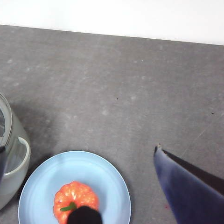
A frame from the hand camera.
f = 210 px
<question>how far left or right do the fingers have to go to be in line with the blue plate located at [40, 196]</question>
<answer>78 mm left</answer>
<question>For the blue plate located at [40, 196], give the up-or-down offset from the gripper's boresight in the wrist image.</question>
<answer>229 mm down</answer>
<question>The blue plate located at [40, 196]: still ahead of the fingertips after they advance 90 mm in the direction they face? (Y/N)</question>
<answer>Y</answer>
